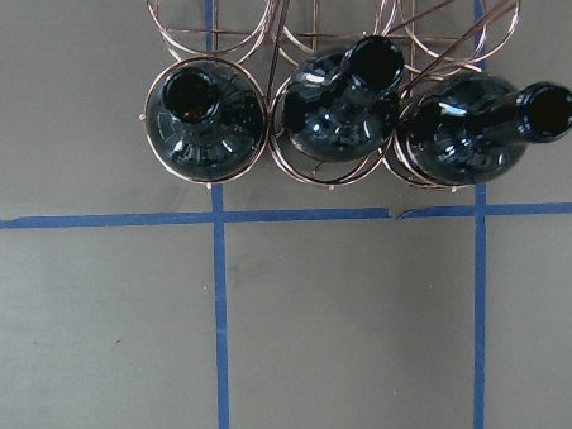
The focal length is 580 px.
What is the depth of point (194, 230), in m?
0.52
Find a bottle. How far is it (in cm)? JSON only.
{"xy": [467, 132], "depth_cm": 34.7}
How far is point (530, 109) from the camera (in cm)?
27.2
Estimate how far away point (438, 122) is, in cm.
36.5
